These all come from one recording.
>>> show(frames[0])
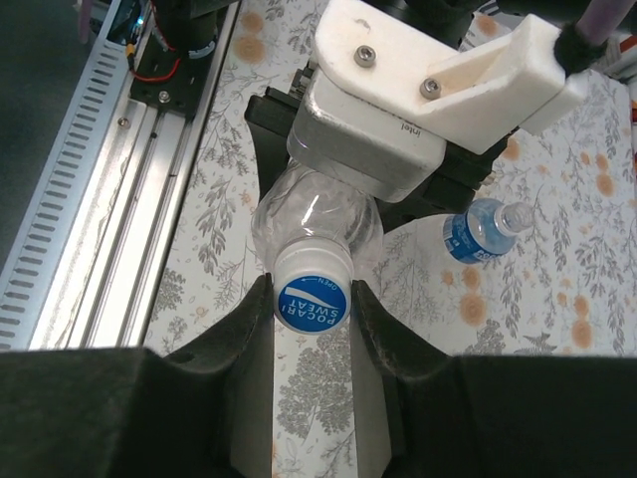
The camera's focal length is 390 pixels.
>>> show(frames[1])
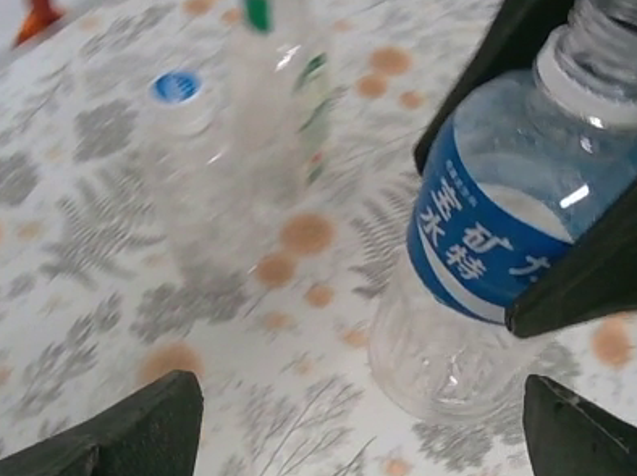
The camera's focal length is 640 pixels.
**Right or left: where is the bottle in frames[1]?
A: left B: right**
B

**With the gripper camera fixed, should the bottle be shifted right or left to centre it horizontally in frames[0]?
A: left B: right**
A

